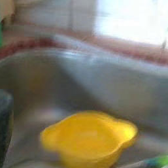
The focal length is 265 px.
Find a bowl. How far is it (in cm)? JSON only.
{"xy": [88, 138], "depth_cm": 39.1}
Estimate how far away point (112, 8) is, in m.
0.464
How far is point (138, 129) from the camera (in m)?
0.432
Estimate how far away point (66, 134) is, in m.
0.392
